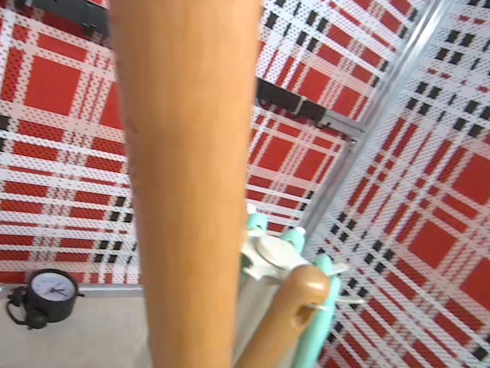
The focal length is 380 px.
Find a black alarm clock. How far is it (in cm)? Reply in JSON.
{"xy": [47, 295], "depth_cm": 64.2}
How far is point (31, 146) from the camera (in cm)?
58.9
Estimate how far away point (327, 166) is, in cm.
91.4
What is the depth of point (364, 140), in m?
0.88
